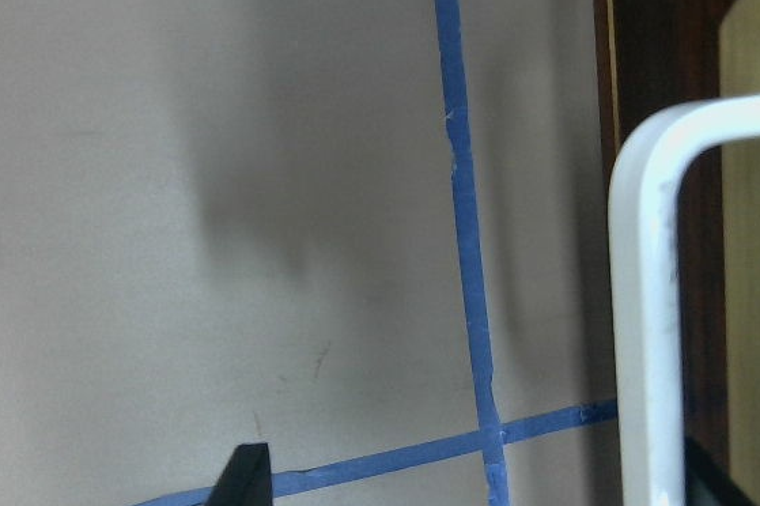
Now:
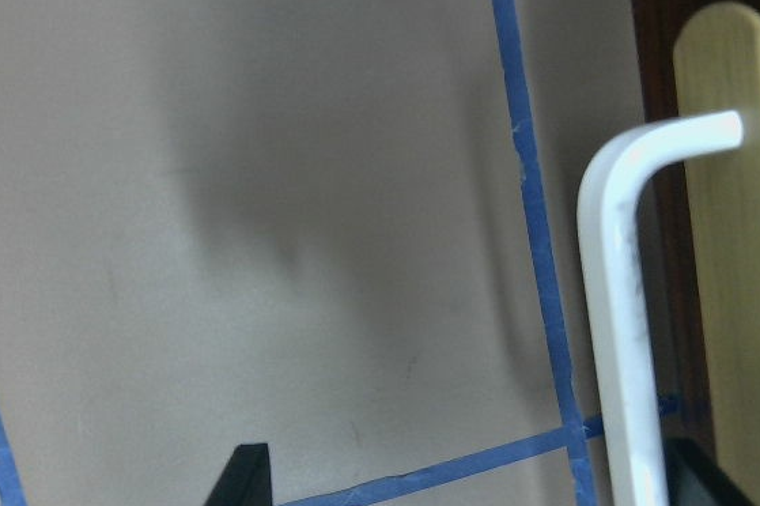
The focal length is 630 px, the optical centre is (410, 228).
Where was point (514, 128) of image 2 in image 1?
[448, 115]
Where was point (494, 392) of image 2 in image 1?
[408, 390]
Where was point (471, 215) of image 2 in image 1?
[395, 203]
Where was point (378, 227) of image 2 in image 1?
[295, 208]
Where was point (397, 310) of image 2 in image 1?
[310, 298]
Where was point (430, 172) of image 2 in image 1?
[354, 153]
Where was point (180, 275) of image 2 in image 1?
[74, 243]
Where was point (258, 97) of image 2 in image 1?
[171, 58]
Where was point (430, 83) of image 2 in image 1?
[360, 59]
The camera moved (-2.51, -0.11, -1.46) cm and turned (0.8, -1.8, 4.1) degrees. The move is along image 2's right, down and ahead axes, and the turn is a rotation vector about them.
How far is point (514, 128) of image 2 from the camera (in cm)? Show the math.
Match in image 1: (448, 115)
Lens distortion: small
With the camera's turn undone = (448, 115) rotated by (-0.8, 1.8, -4.1) degrees = (460, 121)
Shift in x = 460 - 514 = -54 px
Pixels from centre = 460 - 410 = 50 px
Depth = (focal length * move right - pixels from centre * move ahead) / shift = (630 * (-2.51) - 50 * (-1.46)) / (-54) = (-1581.3 - (-73)) / (-54) = -1508.3 / (-54) = 27.9 cm
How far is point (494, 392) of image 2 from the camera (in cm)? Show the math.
Match in image 1: (408, 390)
Lens distortion: small
With the camera's turn undone = (408, 390) rotated by (-0.8, 1.8, -4.1) degrees = (440, 399)
Shift in x = 440 - 494 = -54 px
Pixels from centre = 440 - 410 = 30 px
Depth = (focal length * move right - pixels from centre * move ahead) / shift = (630 * (-2.51) - 30 * (-1.46)) / (-54) = (-1581.3 - (-43.8)) / (-54) = -1537.5 / (-54) = 28.5 cm
